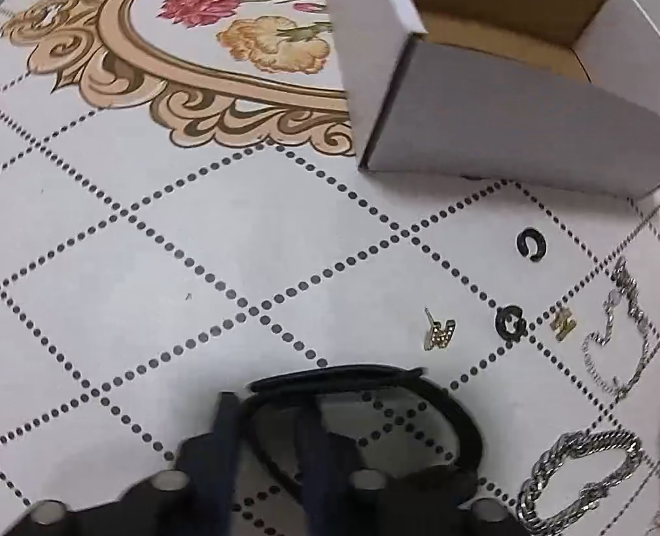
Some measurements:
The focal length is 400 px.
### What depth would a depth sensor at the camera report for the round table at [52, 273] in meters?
0.124

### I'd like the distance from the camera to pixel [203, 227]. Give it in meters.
0.138

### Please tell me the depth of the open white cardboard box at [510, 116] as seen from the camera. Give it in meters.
0.121

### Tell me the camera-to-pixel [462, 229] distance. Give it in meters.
0.154

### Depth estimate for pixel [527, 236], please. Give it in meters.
0.158

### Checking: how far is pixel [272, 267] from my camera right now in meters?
0.138

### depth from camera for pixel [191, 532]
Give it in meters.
0.062

